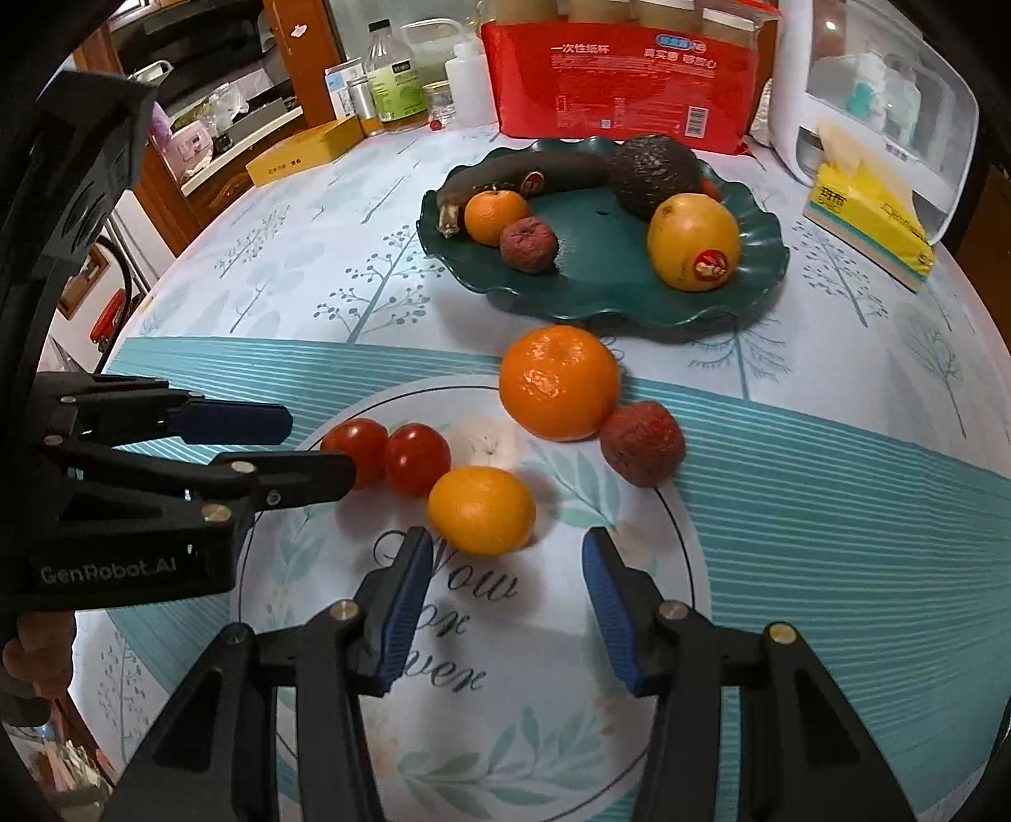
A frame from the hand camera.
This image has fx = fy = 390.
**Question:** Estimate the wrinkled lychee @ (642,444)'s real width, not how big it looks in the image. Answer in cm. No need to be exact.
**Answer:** 3 centimeters

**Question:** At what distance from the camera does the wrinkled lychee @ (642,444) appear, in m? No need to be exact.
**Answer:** 0.12 meters

